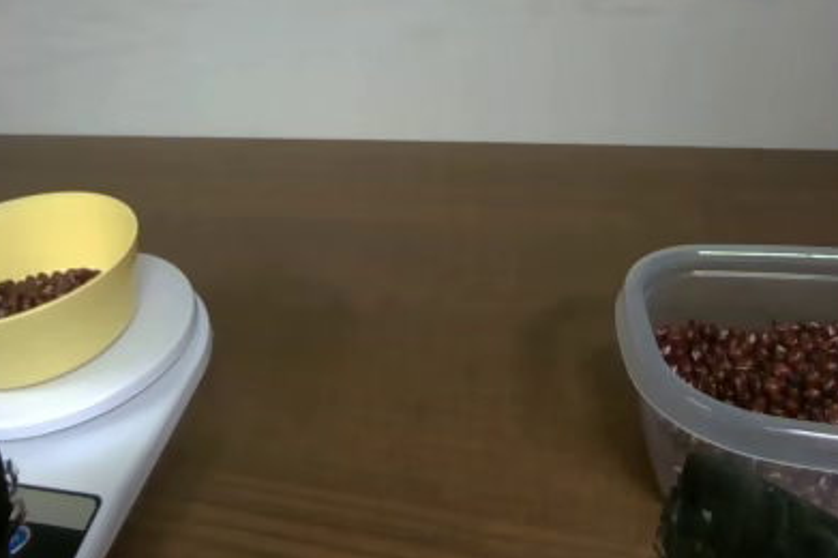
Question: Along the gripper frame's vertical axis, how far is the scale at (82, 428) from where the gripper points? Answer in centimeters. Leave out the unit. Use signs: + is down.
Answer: 14.1

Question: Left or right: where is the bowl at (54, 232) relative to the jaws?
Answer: left

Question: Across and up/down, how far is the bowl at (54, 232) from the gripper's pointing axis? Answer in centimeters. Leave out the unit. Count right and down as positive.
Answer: [-16.2, 9.2]

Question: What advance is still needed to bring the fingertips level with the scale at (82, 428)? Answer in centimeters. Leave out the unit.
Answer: 17.2

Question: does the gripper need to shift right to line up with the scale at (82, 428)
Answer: No

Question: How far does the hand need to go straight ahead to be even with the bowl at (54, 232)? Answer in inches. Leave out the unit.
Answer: 10.7

